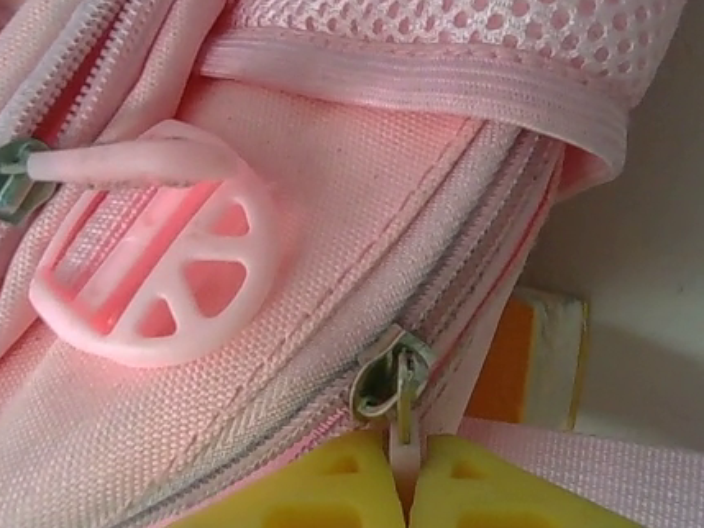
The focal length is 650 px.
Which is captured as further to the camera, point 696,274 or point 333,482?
point 696,274

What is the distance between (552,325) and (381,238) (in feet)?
0.22

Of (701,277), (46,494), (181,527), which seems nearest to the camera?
(181,527)

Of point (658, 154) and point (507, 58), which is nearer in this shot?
point (507, 58)

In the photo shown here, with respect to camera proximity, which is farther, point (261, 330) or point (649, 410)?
point (649, 410)

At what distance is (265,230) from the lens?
0.278ft

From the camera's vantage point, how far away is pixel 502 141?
8.3cm

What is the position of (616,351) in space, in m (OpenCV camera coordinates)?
(0.057, 0.019, 0.135)

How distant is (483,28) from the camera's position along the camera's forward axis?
8.2cm

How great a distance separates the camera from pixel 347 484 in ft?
0.25

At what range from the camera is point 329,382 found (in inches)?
3.25

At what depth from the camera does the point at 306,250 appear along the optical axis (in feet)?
0.28

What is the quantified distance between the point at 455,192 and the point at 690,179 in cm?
7.1

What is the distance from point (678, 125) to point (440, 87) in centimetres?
7.3

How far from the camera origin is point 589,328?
5.47 inches

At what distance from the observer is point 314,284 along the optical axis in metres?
0.08

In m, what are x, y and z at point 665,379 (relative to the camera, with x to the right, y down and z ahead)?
(0.064, 0.024, 0.127)

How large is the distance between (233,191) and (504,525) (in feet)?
0.17

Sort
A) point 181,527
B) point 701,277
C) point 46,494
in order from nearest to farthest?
point 181,527 → point 46,494 → point 701,277

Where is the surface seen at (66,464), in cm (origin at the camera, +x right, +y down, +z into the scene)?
(-3.8, 2.7, 8.9)

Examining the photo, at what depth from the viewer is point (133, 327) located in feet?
0.28
